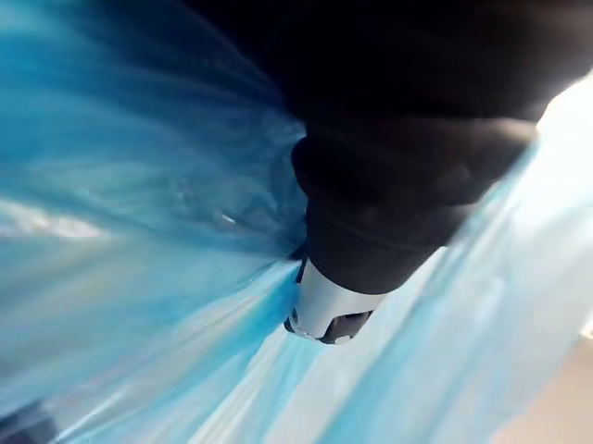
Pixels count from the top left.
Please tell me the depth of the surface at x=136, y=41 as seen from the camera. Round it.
4 inches
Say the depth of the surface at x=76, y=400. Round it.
7 inches
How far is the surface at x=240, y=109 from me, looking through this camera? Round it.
4 inches
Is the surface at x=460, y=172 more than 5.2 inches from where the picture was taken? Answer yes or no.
no
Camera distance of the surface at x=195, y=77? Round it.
4 inches
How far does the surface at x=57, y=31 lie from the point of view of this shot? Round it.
3 inches
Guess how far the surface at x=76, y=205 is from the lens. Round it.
6 inches
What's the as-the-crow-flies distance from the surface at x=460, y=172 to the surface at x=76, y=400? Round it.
9 inches
